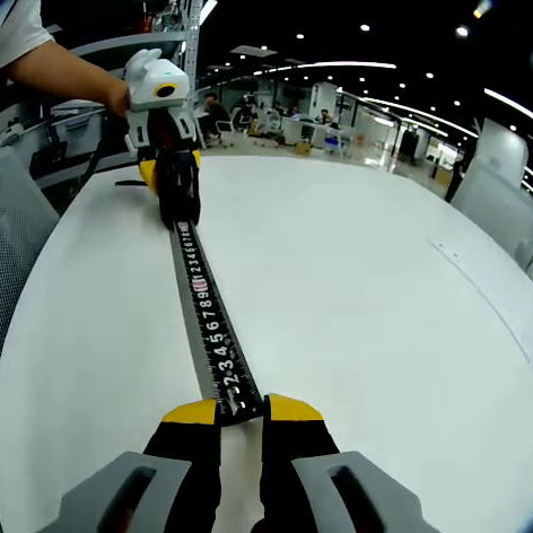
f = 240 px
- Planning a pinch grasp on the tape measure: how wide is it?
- 3.0cm
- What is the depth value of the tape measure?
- 12.3cm
